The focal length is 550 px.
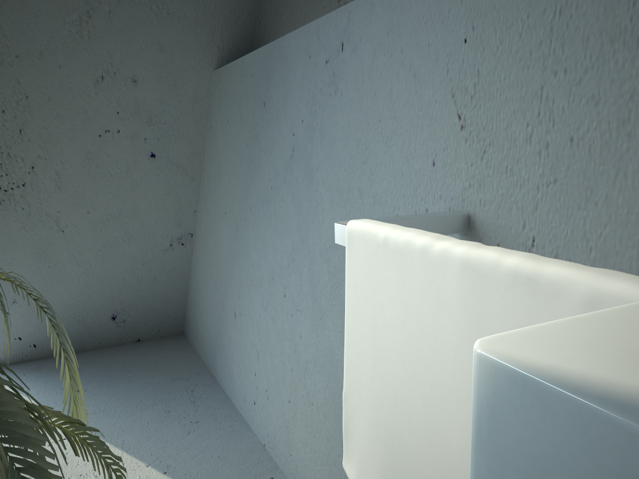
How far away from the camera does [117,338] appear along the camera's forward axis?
2.75 m

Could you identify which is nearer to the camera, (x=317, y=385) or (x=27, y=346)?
(x=317, y=385)

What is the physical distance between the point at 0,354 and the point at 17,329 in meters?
0.18

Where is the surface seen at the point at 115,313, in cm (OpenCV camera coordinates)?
(-96, 35, 261)

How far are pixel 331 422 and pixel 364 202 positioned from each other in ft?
1.84

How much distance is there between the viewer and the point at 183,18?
173 cm

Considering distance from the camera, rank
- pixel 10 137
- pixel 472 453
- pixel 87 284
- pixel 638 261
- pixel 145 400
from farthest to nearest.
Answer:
1. pixel 87 284
2. pixel 145 400
3. pixel 10 137
4. pixel 638 261
5. pixel 472 453

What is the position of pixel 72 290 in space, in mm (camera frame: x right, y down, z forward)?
(-1070, 220, 2398)

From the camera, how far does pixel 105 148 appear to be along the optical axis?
1963mm

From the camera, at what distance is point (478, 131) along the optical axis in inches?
29.8

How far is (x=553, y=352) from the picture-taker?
195 millimetres

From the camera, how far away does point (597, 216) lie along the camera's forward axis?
1.98 feet

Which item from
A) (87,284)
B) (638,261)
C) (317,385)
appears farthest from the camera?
(87,284)

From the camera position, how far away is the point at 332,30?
110 centimetres

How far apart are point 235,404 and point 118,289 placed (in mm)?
823

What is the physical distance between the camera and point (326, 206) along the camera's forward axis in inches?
47.7

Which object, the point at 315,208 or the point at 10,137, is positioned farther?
the point at 10,137

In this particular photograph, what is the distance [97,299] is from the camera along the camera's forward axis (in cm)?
250

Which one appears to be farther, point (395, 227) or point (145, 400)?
point (145, 400)

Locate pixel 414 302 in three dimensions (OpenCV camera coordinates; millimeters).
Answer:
(99, 66, 576)

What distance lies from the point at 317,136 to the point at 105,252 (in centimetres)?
144

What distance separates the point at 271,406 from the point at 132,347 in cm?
131

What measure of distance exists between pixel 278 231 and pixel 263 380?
0.54 metres
